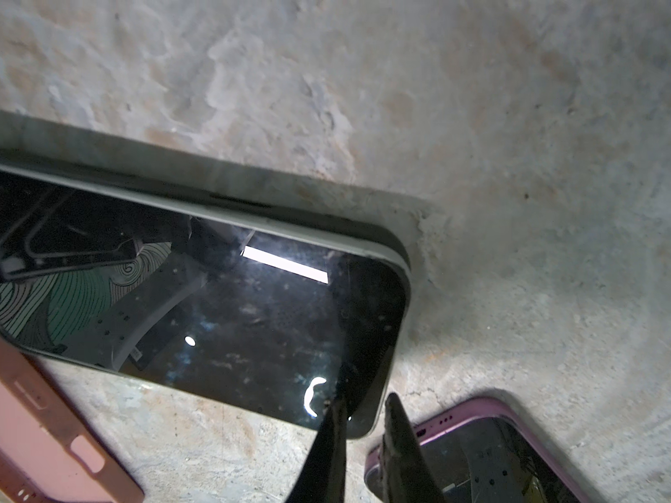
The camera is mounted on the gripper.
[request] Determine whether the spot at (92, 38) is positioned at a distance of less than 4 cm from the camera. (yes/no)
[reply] no
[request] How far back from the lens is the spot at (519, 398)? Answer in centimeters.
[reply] about 10.1 cm
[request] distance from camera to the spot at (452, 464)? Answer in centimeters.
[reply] about 11.1 cm
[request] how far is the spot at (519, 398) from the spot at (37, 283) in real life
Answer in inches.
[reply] about 6.8 in
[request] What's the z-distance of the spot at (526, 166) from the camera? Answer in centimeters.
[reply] about 7.1 cm
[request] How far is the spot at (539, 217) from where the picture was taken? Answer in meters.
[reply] about 0.075 m
